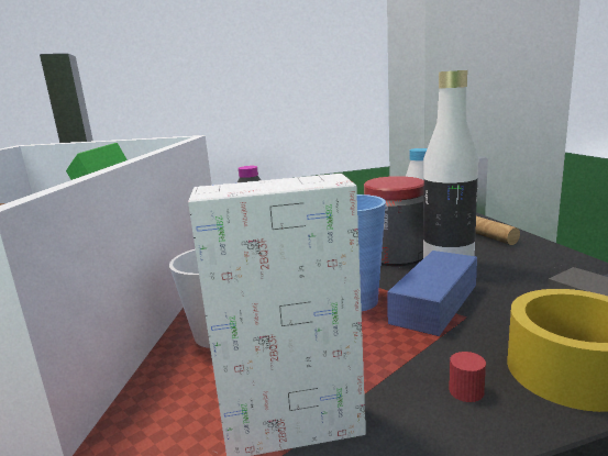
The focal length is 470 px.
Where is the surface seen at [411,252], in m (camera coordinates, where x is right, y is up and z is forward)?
(0.135, -0.031, 0.576)

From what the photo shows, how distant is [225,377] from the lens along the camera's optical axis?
0.282 m

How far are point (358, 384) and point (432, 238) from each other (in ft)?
0.907

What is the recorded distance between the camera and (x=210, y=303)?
10.50 inches

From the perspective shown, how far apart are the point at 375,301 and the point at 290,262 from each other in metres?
0.240

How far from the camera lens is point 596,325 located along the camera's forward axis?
1.219 ft

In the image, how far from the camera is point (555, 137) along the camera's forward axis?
1.680 meters

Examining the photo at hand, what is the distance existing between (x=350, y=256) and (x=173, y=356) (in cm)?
23.3

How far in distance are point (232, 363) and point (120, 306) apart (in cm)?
15.2

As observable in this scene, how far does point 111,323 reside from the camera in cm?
37.1

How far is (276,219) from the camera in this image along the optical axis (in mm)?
258

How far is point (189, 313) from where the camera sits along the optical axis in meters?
0.424

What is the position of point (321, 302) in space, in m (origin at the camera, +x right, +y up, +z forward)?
(0.011, -0.045, 0.276)

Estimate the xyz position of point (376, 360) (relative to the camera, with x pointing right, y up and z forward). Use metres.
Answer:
(0.062, -0.113, 0.391)

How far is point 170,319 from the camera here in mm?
485

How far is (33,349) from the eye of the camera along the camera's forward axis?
0.284 meters

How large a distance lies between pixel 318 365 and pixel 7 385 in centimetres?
19.2
